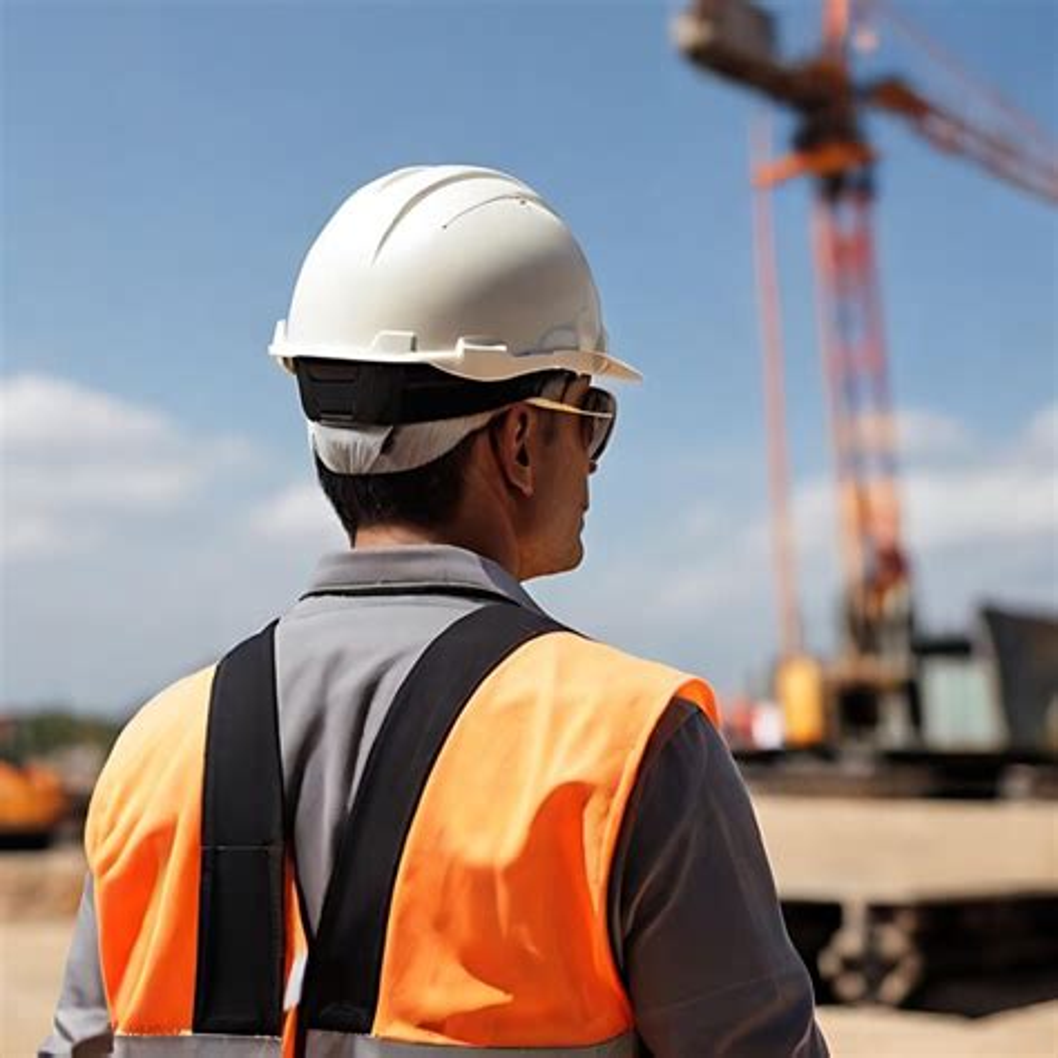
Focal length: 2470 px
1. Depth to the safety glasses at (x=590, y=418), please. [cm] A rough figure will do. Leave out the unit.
177
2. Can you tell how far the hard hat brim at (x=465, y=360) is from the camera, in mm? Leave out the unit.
1710
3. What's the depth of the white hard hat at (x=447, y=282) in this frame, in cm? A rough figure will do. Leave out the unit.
175
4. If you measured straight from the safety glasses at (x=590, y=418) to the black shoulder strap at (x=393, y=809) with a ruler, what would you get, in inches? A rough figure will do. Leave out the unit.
14
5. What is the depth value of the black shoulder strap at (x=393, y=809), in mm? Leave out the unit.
1583
